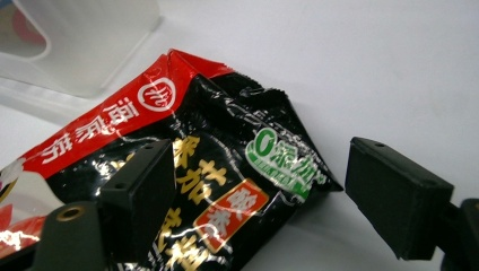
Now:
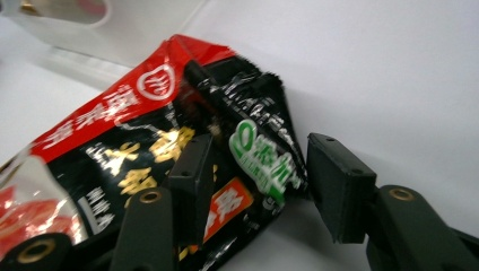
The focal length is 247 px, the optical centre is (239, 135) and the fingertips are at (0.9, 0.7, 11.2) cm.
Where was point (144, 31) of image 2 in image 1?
[86, 63]
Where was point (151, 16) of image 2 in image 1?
[94, 49]
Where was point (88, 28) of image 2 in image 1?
[29, 62]
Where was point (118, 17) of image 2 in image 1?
[58, 51]
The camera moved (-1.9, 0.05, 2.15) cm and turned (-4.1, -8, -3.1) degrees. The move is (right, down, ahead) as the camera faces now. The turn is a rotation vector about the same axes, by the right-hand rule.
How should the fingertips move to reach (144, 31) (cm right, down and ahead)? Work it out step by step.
Match in image 1: (86, 63)
Lens distortion: small
Corrected for the turn = (86, 63) rotated by (4.1, 8, 3.1) degrees = (131, 42)
Disparity in x = 131 - 144 = -13 px
Pixels from centre = 131 - 239 = -108 px
Depth = (focal length * move right - pixels from centre * move ahead) / disparity = (247 * (-1.9) - (-108) * 2.15) / (-13) = (-469.3 - (-232.2)) / (-13) = -237.1 / (-13) = 18.2 cm
Right of the camera ~ -7.1 cm
Down from the camera ~ -7.8 cm
From the fingertips = (right, down, depth) - fingertips = (-7.1, -7.8, 18.2) - (0.9, 0.7, 11.2) = (-8.0, -8.5, 7.0) cm
If I closed now, would that point be between the fingertips? no
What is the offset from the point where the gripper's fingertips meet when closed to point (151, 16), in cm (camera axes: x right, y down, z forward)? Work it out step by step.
Match in image 1: (94, 49)
Lens distortion: small
Corrected for the turn = (94, 49) rotated by (4.1, 8, 3.1) degrees = (139, 29)
Disparity in y = 29 - 16 = 13 px
Pixels from centre = 29 - 135 = -106 px
Depth = (focal length * move down - pixels from centre * move ahead) / disparity = (247 * 0.05 - (-106) * 2.15) / 13 = (12.35 - (-227.9)) / 13 = 240.25 / 13 = 18.5 cm
Right of the camera = (x - centre x) * depth / focal length = (151 - 239) * 18.5 / 247 = -6.6 cm
Down from the camera = (y - centre y) * depth / focal length = (16 - 135) * 18.5 / 247 = -8.9 cm
From the fingertips = (right, down, depth) - fingertips = (-6.6, -8.9, 18.5) - (0.9, 0.7, 11.2) = (-7.5, -9.6, 7.3) cm
If I closed now, would that point be between the fingertips? no
